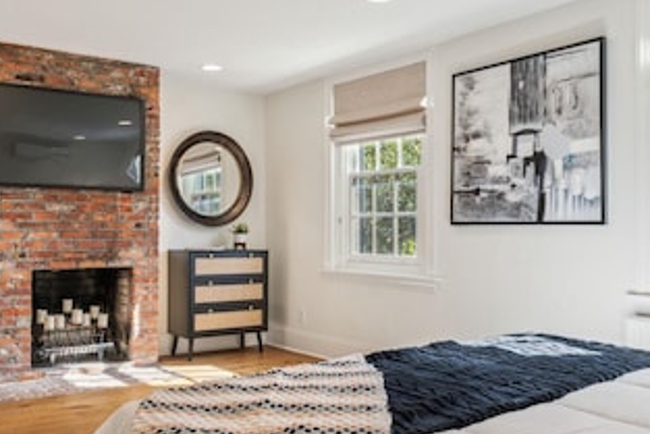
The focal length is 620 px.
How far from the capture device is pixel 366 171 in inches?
199

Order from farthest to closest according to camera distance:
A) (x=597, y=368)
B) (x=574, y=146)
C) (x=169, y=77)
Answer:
(x=169, y=77), (x=574, y=146), (x=597, y=368)

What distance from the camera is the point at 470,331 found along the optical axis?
4.08 meters

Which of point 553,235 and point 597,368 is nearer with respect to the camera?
point 597,368

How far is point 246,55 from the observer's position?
4.58 m

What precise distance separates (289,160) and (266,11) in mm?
2067

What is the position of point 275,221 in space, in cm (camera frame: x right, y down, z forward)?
(-48, 4, 581)

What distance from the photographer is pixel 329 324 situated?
5186 millimetres

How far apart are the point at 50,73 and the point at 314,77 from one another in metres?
2.10

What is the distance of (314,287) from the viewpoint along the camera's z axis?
5.36m

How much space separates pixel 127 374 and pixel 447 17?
3263mm

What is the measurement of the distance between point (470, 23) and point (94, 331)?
11.7 ft

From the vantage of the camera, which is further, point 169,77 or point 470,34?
point 169,77

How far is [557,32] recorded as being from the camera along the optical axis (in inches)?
144

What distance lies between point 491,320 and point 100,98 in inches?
126

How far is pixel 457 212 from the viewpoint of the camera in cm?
415

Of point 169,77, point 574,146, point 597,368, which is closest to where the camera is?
point 597,368

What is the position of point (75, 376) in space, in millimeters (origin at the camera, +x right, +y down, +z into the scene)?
(-1818, 1163, 4343)

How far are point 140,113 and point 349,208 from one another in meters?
1.85

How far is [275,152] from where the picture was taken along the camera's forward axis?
5807 mm

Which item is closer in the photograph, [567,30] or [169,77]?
[567,30]

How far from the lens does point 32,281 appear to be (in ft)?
14.5

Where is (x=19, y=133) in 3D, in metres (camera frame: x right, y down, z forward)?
(-2.17, -0.59, 4.26)
